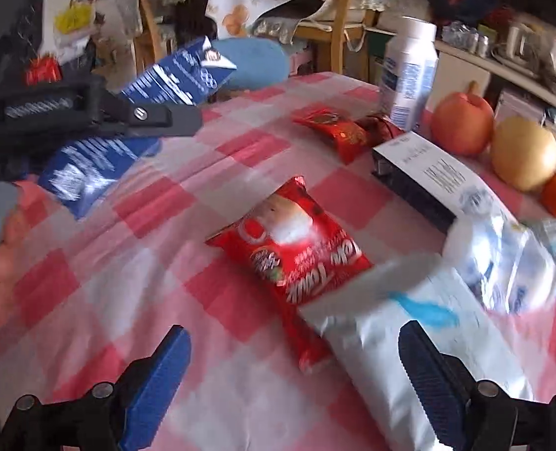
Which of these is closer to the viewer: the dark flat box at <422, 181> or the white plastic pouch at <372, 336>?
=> white plastic pouch
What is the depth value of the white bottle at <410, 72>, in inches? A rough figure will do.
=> 11
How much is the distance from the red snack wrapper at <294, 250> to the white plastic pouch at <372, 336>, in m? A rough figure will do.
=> 0.07
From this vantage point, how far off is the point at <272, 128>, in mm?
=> 326
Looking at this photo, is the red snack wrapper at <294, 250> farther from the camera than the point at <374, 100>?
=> No.
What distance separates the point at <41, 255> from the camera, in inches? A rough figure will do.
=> 8
